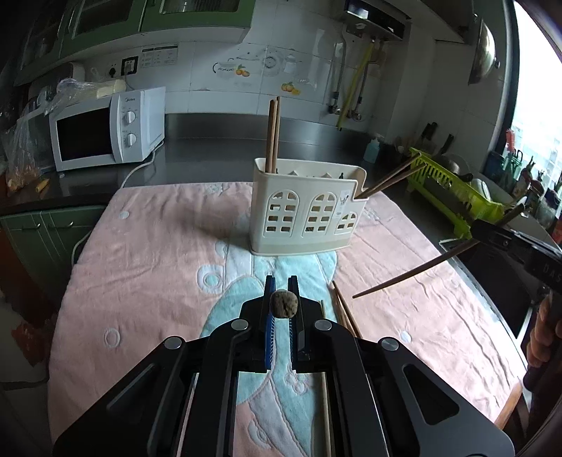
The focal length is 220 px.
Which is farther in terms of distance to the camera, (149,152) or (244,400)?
(149,152)

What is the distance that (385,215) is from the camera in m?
0.547

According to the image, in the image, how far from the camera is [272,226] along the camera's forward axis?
0.325 meters

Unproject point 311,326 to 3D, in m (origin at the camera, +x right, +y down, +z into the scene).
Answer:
(0.011, 0.039, 0.079)

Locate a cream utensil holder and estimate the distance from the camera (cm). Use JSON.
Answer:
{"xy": [306, 218], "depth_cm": 32.8}

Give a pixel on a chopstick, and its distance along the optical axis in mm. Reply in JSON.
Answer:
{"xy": [283, 304], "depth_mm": 92}

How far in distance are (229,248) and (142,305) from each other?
0.171m

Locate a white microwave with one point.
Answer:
[105,130]

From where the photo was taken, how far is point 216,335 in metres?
0.071

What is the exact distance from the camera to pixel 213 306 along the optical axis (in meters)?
0.260

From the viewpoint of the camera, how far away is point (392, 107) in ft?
2.996

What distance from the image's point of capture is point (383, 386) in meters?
0.053

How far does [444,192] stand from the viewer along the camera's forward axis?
617 mm

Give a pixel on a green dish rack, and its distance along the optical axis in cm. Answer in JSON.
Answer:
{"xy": [453, 190], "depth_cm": 58.9}

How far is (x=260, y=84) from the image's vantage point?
85.0 cm

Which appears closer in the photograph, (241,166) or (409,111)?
(241,166)

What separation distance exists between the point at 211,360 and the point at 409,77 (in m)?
1.315

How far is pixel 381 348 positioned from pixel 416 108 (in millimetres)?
1329

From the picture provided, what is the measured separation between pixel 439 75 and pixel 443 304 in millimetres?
1211

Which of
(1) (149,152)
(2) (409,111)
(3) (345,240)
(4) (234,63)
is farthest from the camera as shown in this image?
(2) (409,111)

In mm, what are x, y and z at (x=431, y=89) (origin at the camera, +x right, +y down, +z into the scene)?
(836, -778, 817)
